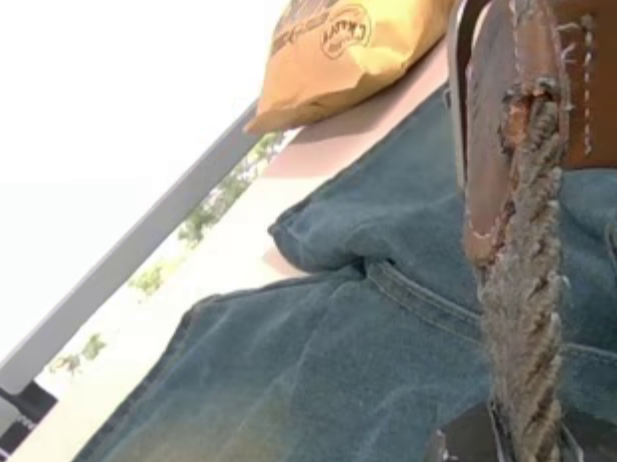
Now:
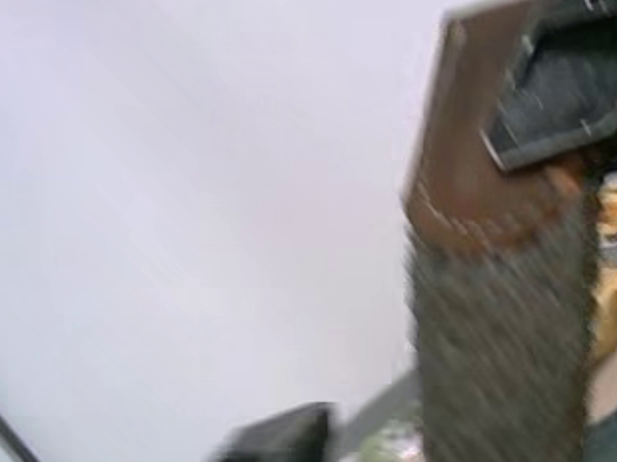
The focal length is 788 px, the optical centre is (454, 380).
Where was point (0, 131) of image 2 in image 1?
out of view
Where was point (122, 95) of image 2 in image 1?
out of view
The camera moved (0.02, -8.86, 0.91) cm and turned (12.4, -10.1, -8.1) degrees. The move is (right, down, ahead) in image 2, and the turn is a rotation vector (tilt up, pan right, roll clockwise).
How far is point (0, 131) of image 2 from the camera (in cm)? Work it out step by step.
In image 1: out of view, so can't triangulate
Depth by eye ≈ 65.5 cm
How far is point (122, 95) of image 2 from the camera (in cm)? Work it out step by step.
In image 1: out of view, so can't triangulate
Depth by eye ≈ 69.8 cm
